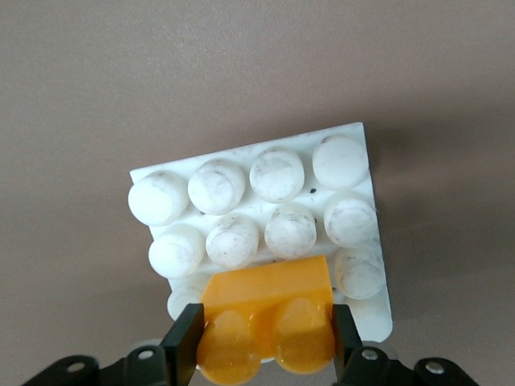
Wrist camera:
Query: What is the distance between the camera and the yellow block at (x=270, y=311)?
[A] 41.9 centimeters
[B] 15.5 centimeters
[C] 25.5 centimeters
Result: [B]
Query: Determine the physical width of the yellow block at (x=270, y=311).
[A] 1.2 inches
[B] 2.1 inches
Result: [B]
